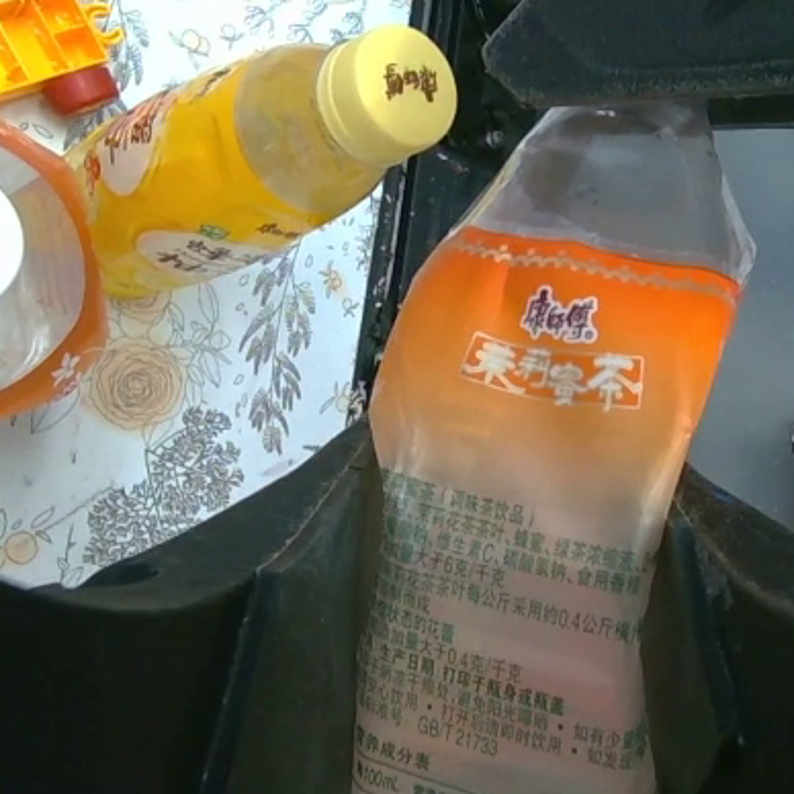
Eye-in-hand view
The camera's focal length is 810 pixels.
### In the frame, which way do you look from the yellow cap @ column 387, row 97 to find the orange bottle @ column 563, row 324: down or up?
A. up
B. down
B

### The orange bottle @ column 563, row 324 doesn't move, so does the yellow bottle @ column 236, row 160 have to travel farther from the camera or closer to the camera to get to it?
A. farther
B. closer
B

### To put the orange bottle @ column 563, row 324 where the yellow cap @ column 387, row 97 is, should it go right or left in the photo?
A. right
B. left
B

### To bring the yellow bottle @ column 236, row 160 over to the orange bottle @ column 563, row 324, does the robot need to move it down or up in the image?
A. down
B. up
A

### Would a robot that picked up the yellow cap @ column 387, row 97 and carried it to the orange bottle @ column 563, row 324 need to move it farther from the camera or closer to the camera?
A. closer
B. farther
A

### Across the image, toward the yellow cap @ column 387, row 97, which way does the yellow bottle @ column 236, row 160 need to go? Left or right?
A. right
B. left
A

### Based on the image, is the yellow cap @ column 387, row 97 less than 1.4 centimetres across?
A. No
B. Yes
A

